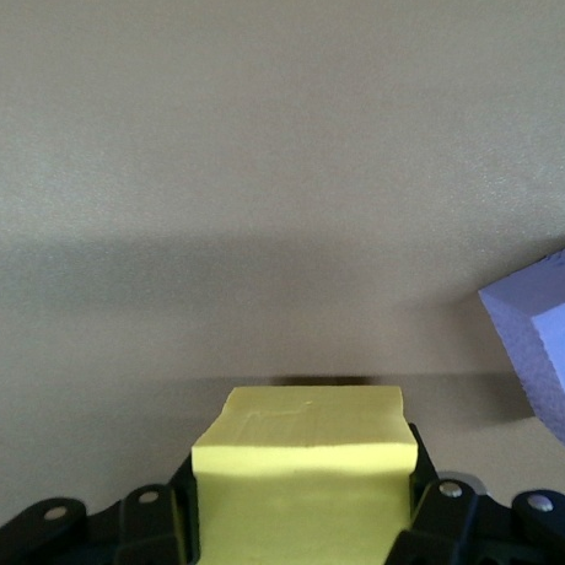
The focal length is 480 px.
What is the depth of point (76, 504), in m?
0.108
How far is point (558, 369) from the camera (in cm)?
13.5
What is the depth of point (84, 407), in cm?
20.1
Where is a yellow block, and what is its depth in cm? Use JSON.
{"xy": [303, 467], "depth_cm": 12.5}
